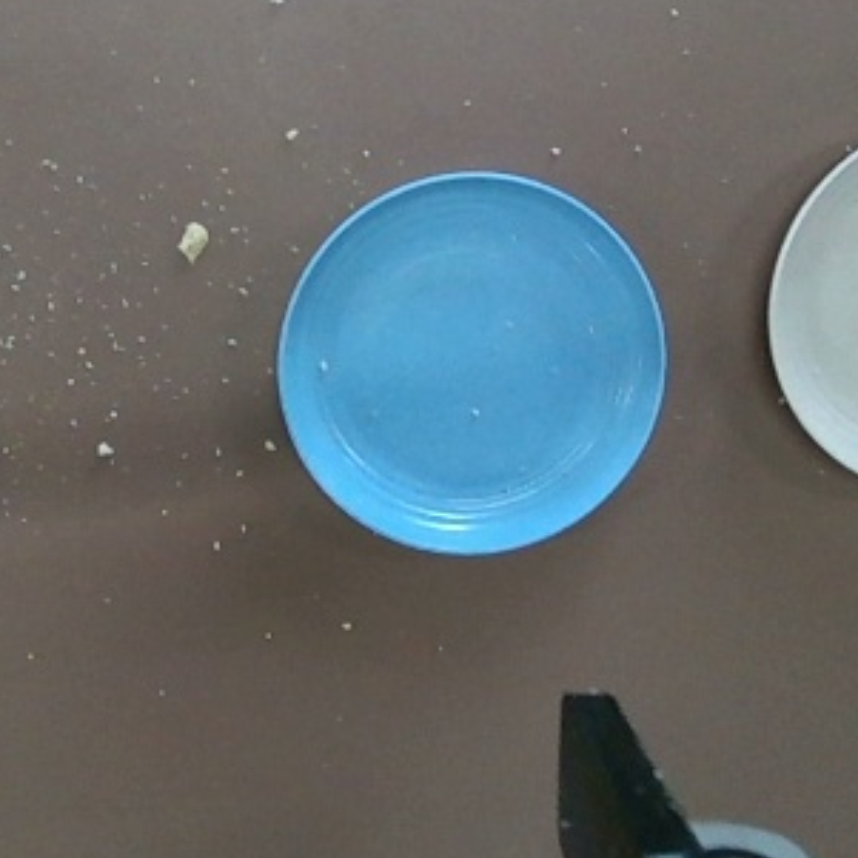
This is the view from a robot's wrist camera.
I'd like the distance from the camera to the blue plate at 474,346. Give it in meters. approximately 0.579 m
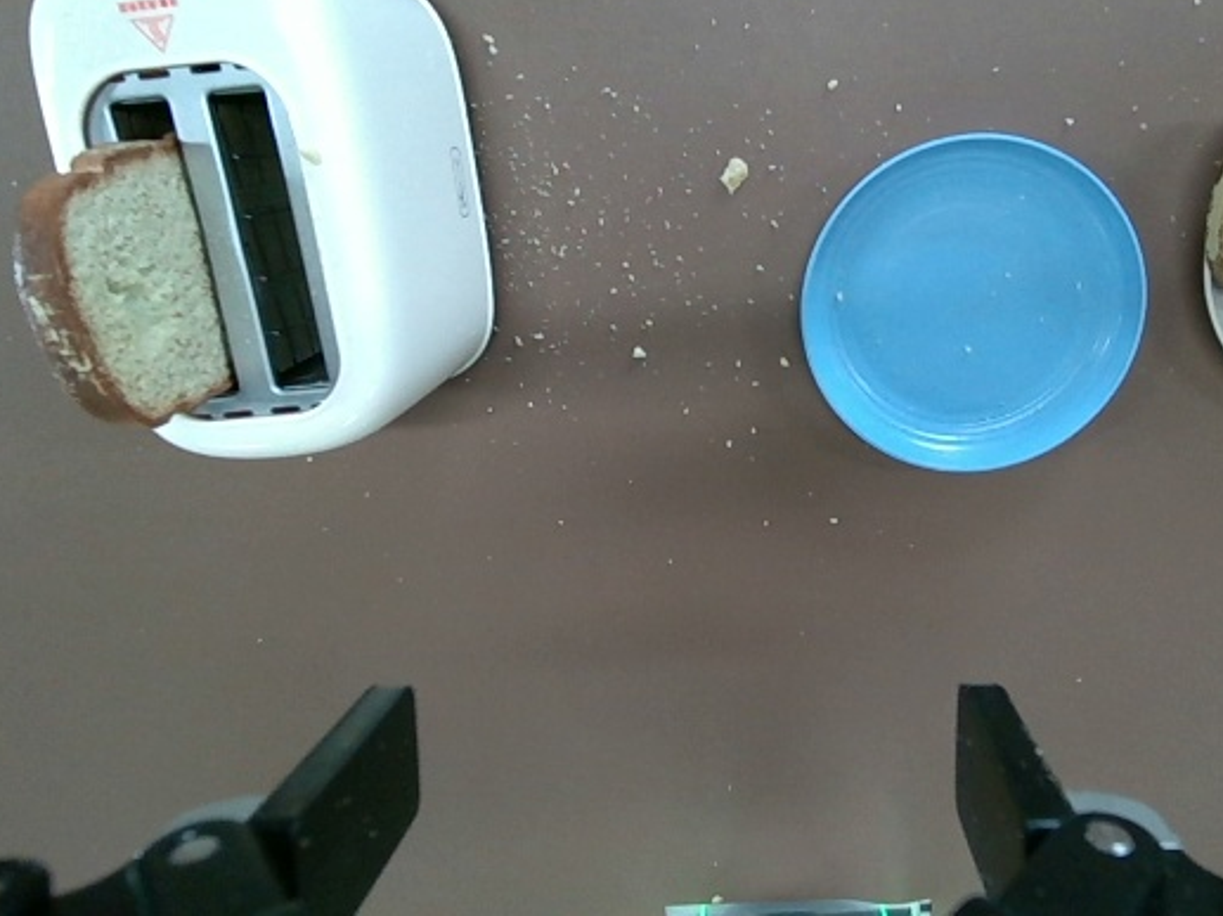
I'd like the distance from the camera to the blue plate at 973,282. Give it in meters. approximately 0.539 m
